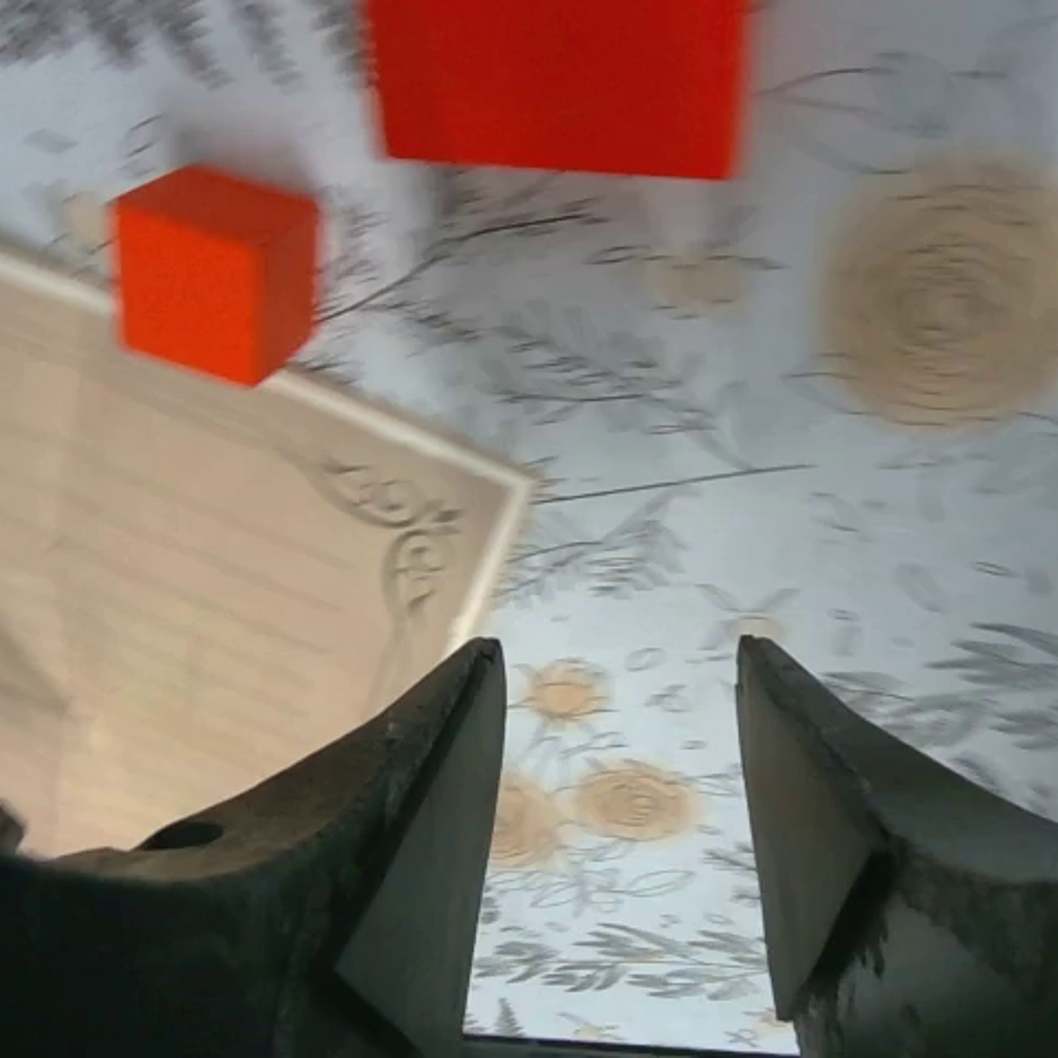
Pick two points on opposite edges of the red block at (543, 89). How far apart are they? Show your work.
Actual span ≈ 4.8 cm
Endpoints: (378, 89), (743, 89)
Apparent span = 743 - 378 = 365 px
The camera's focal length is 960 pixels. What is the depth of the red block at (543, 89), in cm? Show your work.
Depth = focal length × actual span / apparent span = 960 × 4.8 / 365 = 12.6 cm
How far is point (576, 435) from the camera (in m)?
0.180
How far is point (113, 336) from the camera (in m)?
0.185
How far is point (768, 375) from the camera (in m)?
0.167
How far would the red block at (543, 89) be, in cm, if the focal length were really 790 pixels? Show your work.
Depth = focal length × actual span / apparent span = 790 × 4.8 / 365 = 10.4 cm
